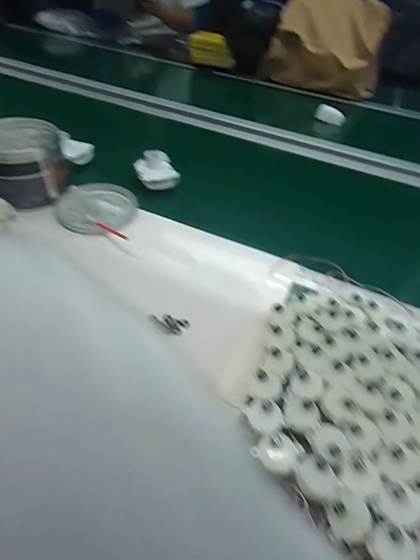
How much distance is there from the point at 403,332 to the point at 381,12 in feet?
3.966

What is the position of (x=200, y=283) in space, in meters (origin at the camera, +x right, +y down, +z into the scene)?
(-0.014, 0.005, 0.458)

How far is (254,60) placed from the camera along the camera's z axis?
1.287 meters

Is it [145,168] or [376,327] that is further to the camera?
[145,168]

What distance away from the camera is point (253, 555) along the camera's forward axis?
26.3 cm

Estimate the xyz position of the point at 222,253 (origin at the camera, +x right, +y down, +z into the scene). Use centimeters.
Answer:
(2.0, -4.1, 49.4)

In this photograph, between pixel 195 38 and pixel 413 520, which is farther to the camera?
pixel 195 38

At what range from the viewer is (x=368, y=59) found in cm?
103.2

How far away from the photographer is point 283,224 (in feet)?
3.017

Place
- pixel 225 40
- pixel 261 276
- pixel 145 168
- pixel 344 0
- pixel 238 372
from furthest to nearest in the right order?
pixel 225 40, pixel 344 0, pixel 145 168, pixel 261 276, pixel 238 372

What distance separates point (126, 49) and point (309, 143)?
1093 mm

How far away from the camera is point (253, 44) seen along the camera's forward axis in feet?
4.041

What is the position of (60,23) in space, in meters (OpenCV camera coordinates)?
(-0.607, -1.040, 1.309)

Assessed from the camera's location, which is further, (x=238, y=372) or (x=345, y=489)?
(x=238, y=372)

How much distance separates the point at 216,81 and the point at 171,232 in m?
0.999

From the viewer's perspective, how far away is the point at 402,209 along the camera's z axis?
81.1cm

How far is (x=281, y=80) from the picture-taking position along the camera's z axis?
112.8 centimetres

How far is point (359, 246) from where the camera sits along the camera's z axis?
0.900 m

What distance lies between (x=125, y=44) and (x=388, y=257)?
1399mm

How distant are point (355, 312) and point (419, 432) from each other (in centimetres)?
14.2

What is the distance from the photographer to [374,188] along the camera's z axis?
2.606ft

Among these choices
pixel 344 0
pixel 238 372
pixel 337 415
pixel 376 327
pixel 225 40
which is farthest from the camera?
pixel 225 40

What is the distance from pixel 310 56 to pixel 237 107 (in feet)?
0.949
